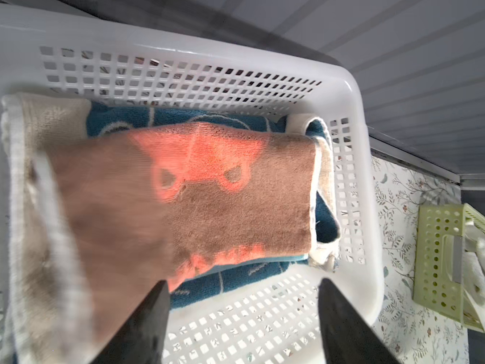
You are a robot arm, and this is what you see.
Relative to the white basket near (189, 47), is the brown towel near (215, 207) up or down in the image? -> down
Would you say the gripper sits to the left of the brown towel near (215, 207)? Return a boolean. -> False
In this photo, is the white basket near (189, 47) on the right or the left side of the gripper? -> left
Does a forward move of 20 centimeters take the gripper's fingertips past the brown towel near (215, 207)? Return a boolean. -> True
